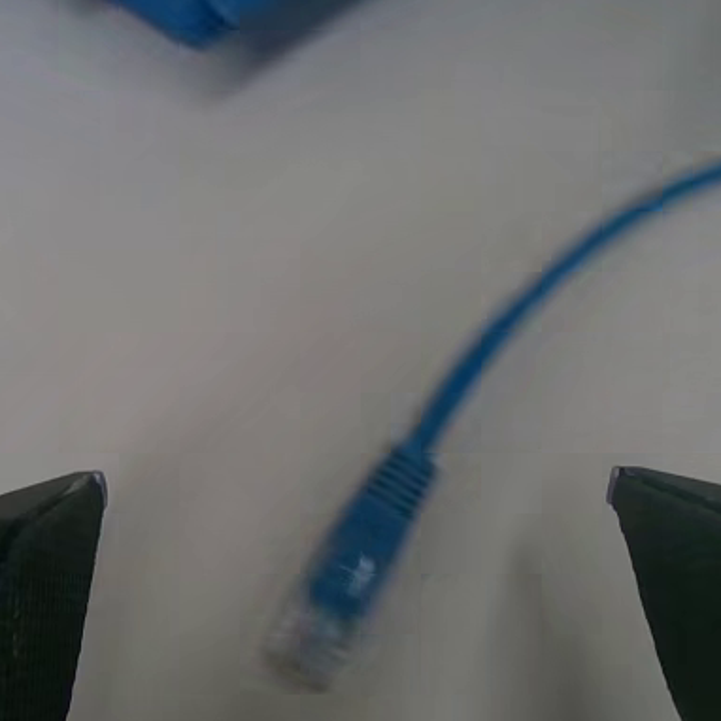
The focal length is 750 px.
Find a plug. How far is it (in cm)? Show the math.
Position in the image: (310, 640)
Endpoints: (291, 680), (413, 447)
Size in the image = √((413 - 291)² + (680 - 447)²) = 263 px
True size ≈ 4.6 cm
Depth = focal length × true size / size in the image = 750 × 4.6 / 263 = 13.1 cm
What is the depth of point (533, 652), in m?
0.122
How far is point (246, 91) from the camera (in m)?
0.196
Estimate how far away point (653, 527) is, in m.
0.091
